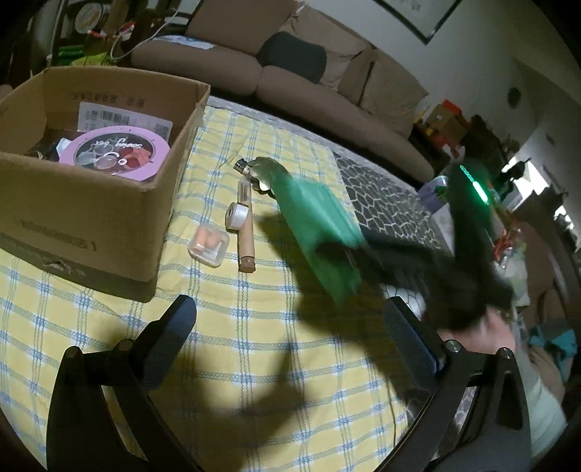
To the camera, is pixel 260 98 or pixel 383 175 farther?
pixel 260 98

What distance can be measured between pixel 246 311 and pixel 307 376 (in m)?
0.082

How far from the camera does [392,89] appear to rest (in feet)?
4.080

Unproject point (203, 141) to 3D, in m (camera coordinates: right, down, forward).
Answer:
(-0.124, -0.135, 0.290)

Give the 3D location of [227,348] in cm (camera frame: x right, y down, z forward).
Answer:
(-4.9, 9.0, 15.8)

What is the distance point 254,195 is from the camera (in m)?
0.280

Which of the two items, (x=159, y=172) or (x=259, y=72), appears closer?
(x=159, y=172)

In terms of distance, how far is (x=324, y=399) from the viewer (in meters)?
0.163

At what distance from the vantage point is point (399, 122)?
4.564 ft

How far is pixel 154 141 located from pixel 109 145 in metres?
0.046

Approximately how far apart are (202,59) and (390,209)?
2.938 ft

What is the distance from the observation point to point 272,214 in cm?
27.5

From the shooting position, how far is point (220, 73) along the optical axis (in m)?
0.705

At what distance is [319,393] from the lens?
0.165 m

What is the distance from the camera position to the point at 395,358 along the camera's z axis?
226mm

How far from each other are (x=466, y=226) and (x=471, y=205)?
0.015 m

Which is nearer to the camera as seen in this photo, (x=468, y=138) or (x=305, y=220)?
(x=305, y=220)
